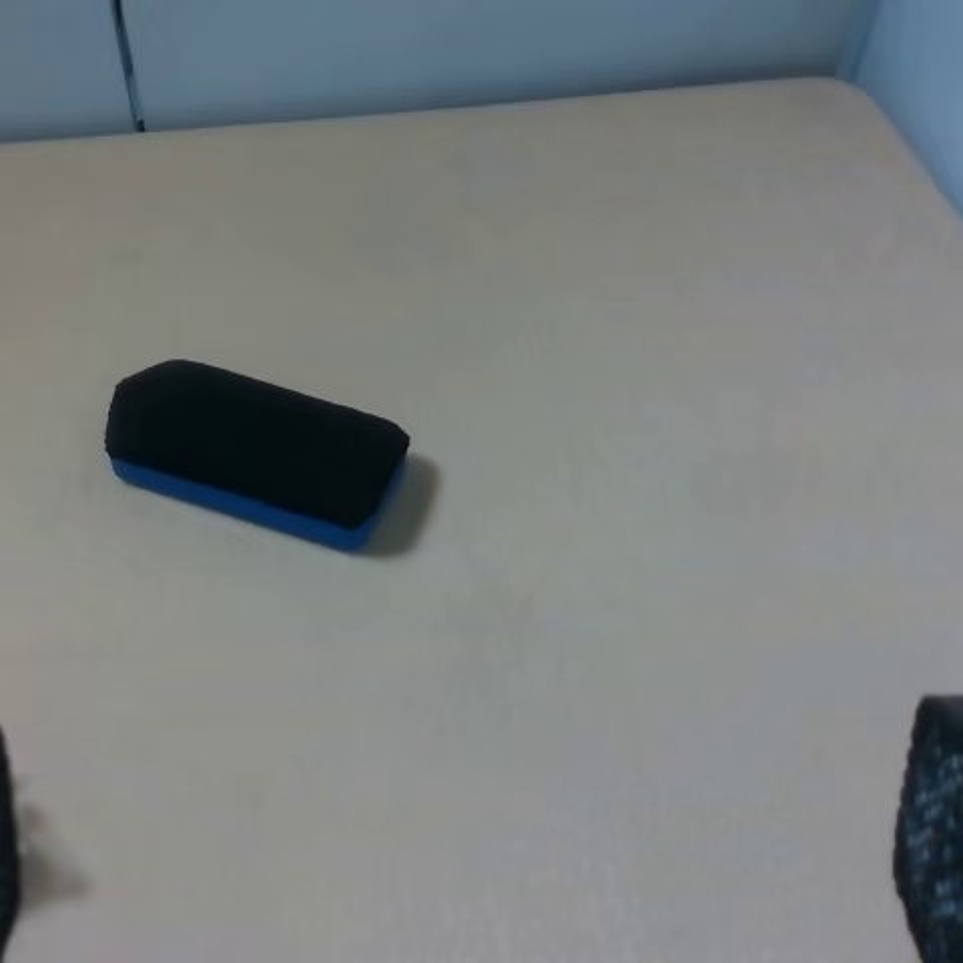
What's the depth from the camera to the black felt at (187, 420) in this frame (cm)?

48.3 cm

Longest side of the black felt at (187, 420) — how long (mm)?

116 mm

